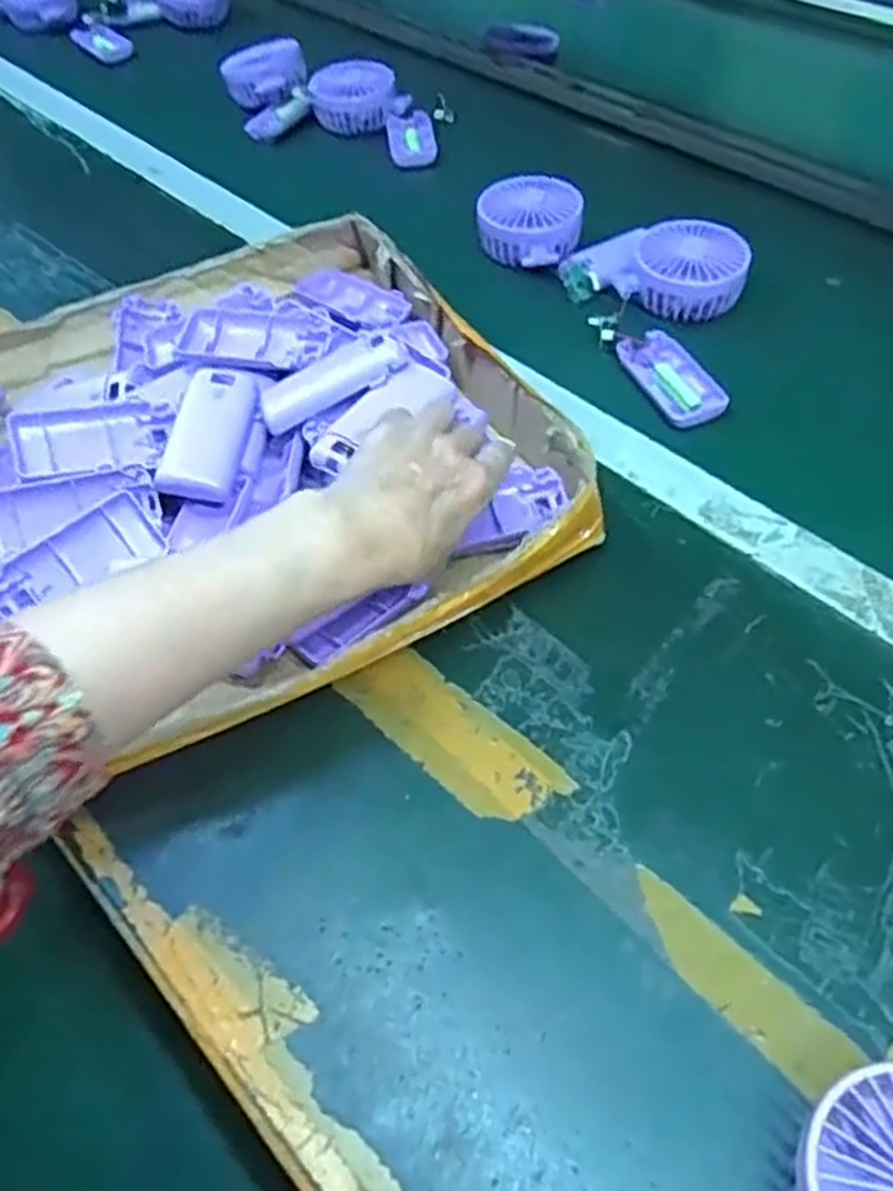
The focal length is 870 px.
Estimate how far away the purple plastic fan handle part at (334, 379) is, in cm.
51.9
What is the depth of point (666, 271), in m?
0.681
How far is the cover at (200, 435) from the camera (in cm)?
52.0
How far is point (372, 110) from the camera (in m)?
0.888
